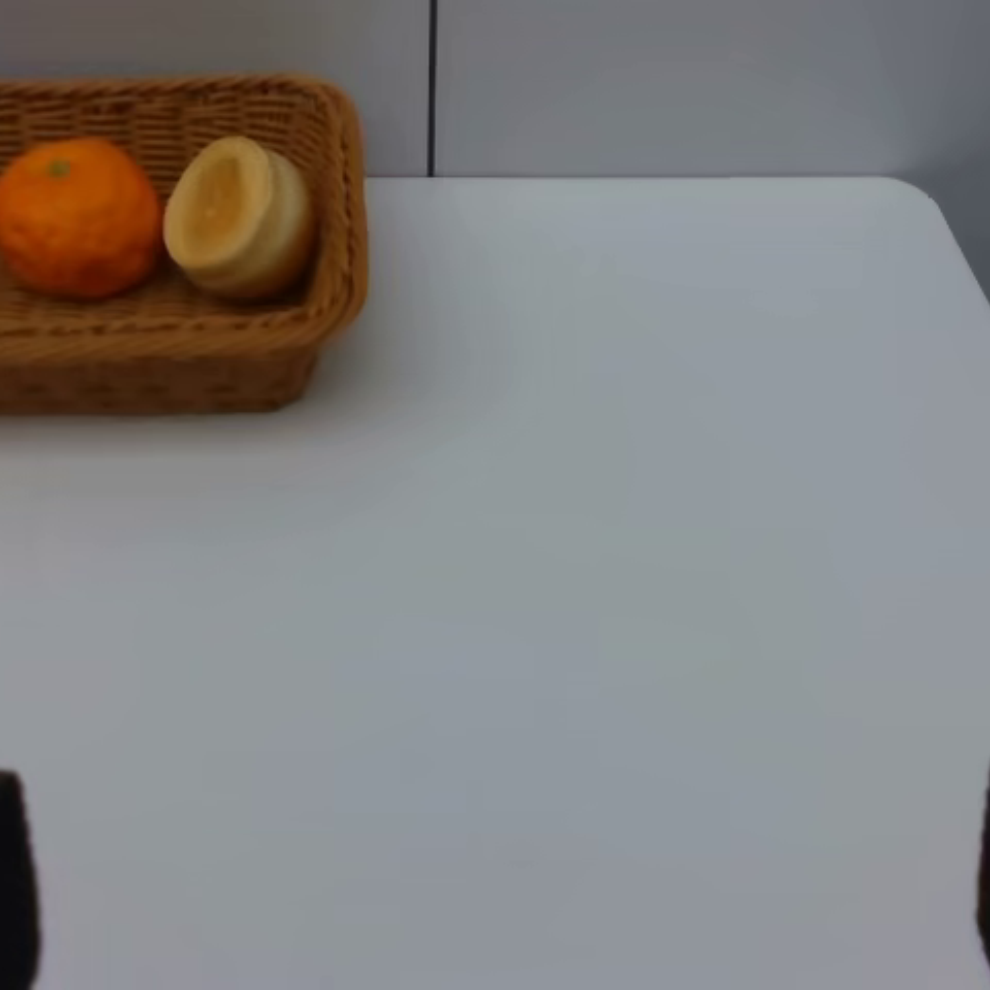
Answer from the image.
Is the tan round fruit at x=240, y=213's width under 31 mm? No
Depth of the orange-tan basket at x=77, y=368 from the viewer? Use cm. 51.1 cm
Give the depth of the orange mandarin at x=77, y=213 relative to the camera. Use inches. 21.5 in
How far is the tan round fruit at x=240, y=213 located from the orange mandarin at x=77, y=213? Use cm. 7.1 cm
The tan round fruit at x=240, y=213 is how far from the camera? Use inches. 21.6 in
